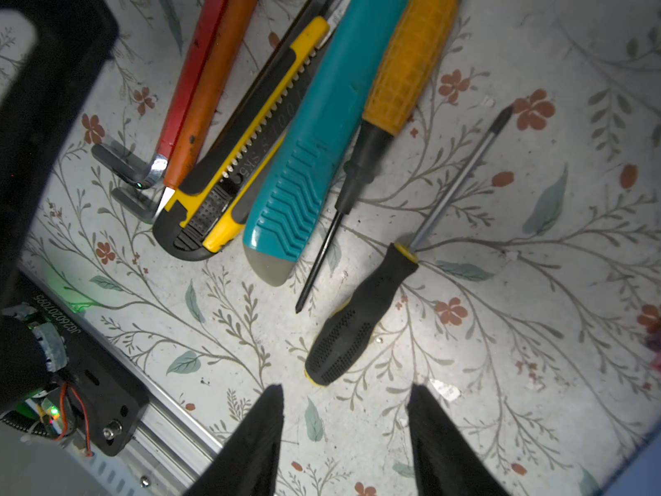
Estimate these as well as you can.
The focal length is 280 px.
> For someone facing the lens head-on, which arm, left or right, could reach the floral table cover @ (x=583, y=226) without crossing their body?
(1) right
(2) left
2
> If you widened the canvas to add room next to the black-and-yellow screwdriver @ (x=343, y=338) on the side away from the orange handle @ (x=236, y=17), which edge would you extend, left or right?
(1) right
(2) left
1
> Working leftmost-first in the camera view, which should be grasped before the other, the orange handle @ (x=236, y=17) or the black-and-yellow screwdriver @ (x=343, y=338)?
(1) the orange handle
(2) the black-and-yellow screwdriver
1
